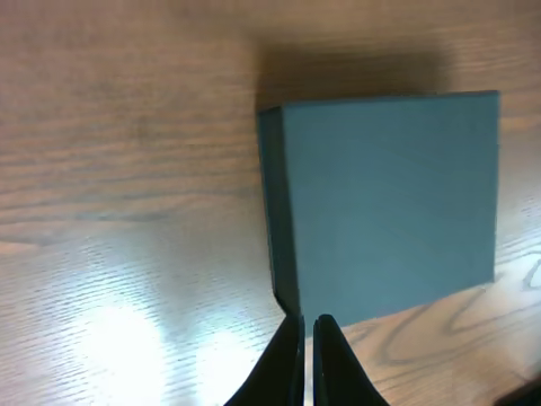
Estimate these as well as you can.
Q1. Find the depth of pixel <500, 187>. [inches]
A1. 16.8 inches from the camera.

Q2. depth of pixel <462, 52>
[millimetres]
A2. 382 millimetres or so.

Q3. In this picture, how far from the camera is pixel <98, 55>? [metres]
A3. About 0.297 metres from the camera.

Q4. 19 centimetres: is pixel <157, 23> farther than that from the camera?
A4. Yep

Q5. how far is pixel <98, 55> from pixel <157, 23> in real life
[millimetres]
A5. Roughly 52 millimetres in a straight line.

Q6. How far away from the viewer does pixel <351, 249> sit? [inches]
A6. 11.3 inches or so.

